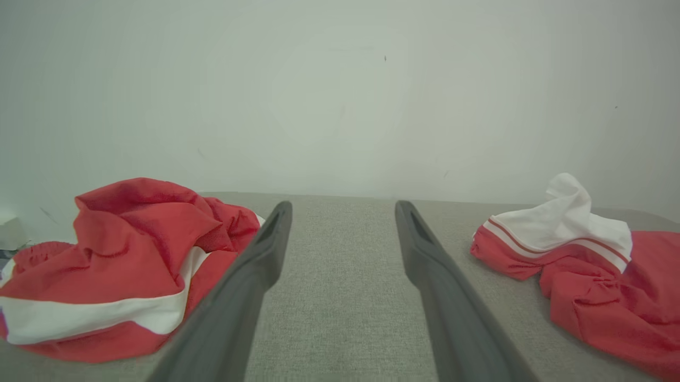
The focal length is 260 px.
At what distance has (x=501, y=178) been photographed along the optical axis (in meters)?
0.649

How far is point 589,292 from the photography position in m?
0.227

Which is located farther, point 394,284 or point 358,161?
point 358,161

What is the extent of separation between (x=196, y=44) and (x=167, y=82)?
0.344ft

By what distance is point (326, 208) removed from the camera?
42.3cm

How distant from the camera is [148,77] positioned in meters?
0.530

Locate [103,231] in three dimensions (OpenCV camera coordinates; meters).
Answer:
(-0.187, 0.023, 0.197)

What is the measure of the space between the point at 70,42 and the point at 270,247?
2.487 ft

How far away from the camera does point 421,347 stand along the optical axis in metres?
0.217

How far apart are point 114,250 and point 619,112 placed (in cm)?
97.3

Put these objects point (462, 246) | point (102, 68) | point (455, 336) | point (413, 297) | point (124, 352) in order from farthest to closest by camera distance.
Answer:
point (102, 68)
point (462, 246)
point (413, 297)
point (124, 352)
point (455, 336)

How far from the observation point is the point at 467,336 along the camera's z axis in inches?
2.37

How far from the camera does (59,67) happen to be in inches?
20.06

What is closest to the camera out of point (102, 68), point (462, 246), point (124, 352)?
point (124, 352)

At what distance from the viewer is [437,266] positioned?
3.07 inches

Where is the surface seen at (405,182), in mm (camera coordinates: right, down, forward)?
(164, -51, 647)

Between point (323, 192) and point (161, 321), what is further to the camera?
point (323, 192)

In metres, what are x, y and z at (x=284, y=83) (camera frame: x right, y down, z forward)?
(-0.118, -0.255, 0.546)

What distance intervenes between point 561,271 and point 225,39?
66.1 cm

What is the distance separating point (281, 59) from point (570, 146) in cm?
71.6

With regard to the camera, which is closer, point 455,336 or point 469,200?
point 455,336

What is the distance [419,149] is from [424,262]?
575mm

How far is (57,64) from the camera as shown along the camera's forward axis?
1.666 ft
